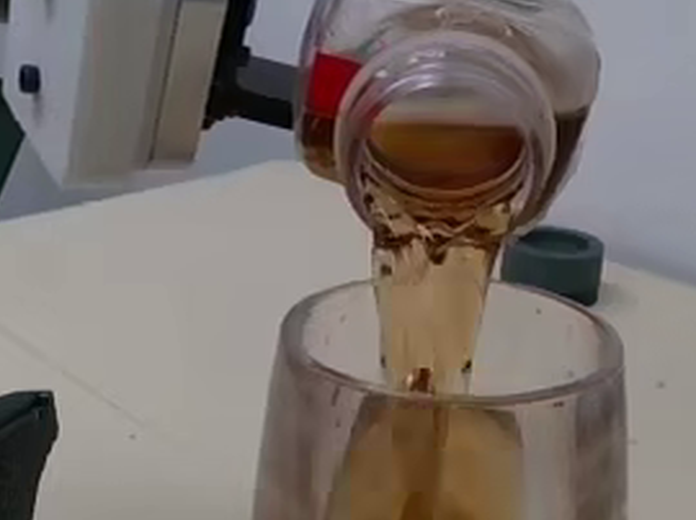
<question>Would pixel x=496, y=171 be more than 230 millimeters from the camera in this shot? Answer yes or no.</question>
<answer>No.</answer>
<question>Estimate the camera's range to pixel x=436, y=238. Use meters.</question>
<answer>0.179 meters.</answer>
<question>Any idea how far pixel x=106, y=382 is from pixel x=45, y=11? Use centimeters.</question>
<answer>37.6 centimeters.</answer>
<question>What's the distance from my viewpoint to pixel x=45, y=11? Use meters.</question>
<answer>0.186 meters.</answer>
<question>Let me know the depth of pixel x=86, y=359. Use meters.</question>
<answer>0.562 meters.</answer>
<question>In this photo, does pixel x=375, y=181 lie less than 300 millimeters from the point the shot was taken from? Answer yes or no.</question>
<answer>Yes.</answer>
